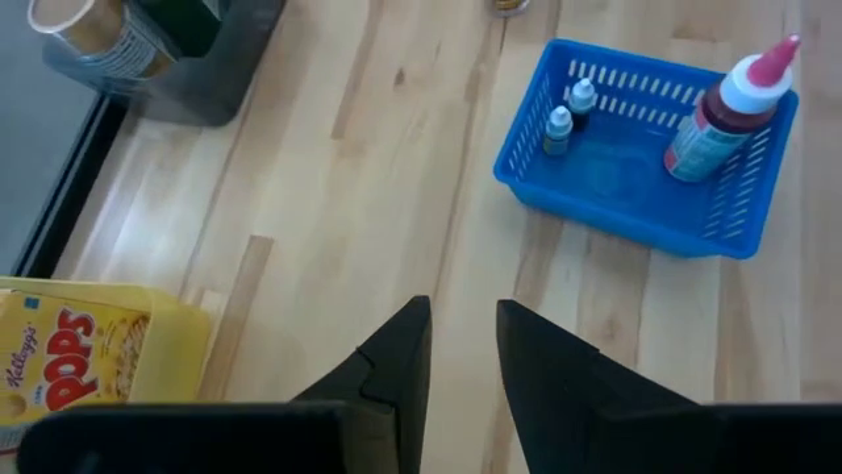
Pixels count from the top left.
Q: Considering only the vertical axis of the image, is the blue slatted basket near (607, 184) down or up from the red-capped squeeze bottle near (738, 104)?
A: down
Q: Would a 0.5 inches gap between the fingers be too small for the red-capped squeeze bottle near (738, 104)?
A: yes
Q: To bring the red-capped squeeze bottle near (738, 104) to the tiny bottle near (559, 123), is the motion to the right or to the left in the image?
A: left
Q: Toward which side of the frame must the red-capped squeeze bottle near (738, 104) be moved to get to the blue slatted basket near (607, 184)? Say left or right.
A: left
